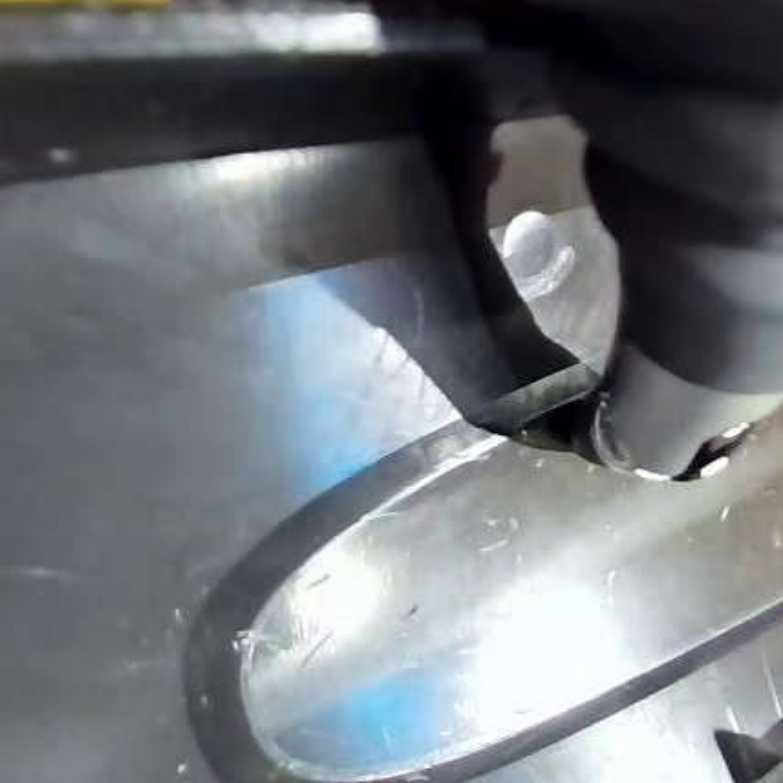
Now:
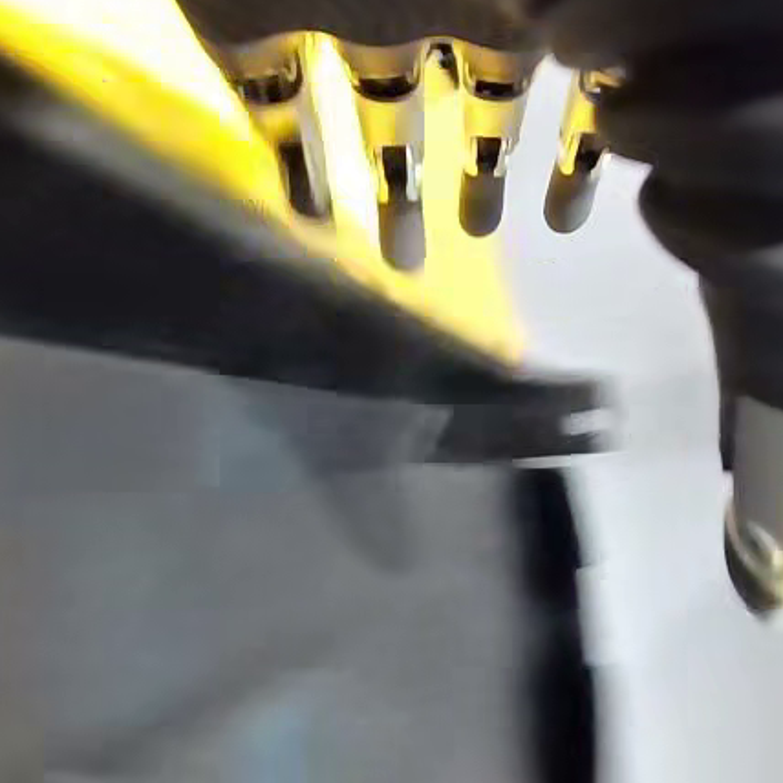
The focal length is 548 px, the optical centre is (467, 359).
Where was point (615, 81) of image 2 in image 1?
moved
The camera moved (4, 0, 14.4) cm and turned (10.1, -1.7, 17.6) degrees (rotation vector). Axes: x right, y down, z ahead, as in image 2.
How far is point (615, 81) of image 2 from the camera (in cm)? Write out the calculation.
In image 1: it moved, so can't triangulate
Estimated depth ≈ 6.8 cm
